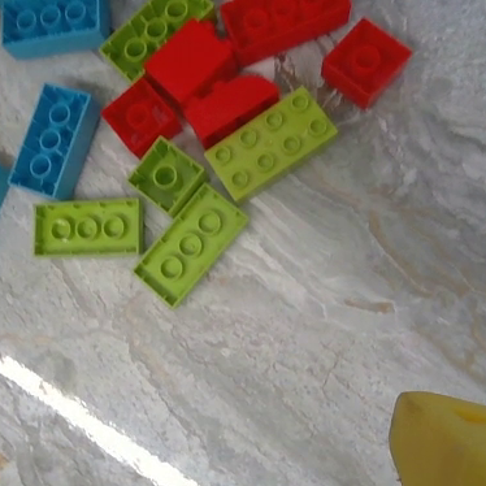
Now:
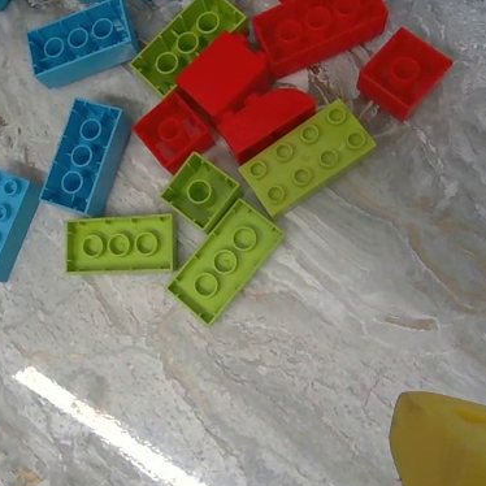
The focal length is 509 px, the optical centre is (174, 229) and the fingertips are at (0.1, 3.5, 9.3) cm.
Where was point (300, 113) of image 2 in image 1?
[264, 100]
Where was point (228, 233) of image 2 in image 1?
[193, 217]
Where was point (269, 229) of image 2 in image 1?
[233, 213]
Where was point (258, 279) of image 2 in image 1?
[222, 263]
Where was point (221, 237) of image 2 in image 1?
[186, 221]
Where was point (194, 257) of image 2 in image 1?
[160, 241]
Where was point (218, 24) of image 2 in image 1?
[187, 11]
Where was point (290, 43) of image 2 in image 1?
[256, 31]
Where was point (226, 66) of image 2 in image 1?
[193, 53]
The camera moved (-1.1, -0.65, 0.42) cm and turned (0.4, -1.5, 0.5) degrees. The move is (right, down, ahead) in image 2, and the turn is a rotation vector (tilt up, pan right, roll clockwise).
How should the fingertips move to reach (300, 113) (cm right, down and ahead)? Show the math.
Match in image 1: (264, 100)
Lens distortion: small
Corrected for the turn = (264, 100) rotated by (-0.4, 1.5, -0.5) degrees = (277, 102)
Disparity in x = 277 - 300 = -23 px
Pixels from centre = 277 - 174 = 103 px
Depth = (focal length * move right - pixels from centre * move ahead) / disparity = (509 * (-1.1) - 103 * 0.42) / (-23) = (-559.9 - 43.26) / (-23) = -603.16 / (-23) = 26.2 cm
Right of the camera = (x - centre x) * depth / focal length = (300 - 174) * 26.2 / 509 = 6.5 cm
Down from the camera = (y - centre y) * depth / focal length = (113 - 229) * 26.2 / 509 = -6.0 cm
Offset = (right, down, depth) - fingertips = (6.5, -6.0, 26.2) - (0.1, 3.5, 9.3) = (6.4, -9.5, 16.9) cm
Would closing now pinch that exact spot? no
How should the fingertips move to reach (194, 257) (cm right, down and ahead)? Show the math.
Match in image 1: (160, 241)
Lens distortion: small
Corrected for the turn = (160, 241) rotated by (-0.4, 1.5, -0.5) degrees = (173, 245)
Disparity in x = 173 - 194 = -21 px
Pixels from centre = 173 - 174 = -1 px
Depth = (focal length * move right - pixels from centre * move ahead) / disparity = (509 * (-1.1) - (-1) * 0.42) / (-21) = (-559.9 - (-0.42)) / (-21) = -559.48 / (-21) = 26.6 cm
Right of the camera = (x - centre x) * depth / focal length = (194 - 174) * 26.6 / 509 = 1.0 cm
Down from the camera = (y - centre y) * depth / focal length = (257 - 229) * 26.6 / 509 = 1.5 cm
Offset = (right, down, depth) - fingertips = (1.0, 1.5, 26.6) - (0.1, 3.5, 9.3) = (0.9, -2.0, 17.3) cm
Would closing now pinch that exact spot? no
